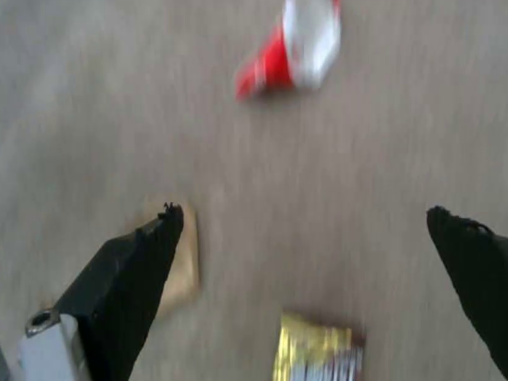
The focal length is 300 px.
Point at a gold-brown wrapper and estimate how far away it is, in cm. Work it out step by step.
Pixel: (316, 364)
Edges: (274, 360), (359, 375)
Size in pixels = √((359 − 274)² + (375 − 360)²) = 86 px
Physical size ≈ 7.1 cm
Distance = focal length × physical size / size in pixels = 300 × 7.1 / 86 = 24.8 cm
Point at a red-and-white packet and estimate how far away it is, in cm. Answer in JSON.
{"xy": [294, 47], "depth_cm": 34.8}
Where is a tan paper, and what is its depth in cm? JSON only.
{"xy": [180, 267], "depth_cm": 30.4}
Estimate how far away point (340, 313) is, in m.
0.270
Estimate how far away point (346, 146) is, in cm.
32.4
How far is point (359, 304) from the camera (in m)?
0.270
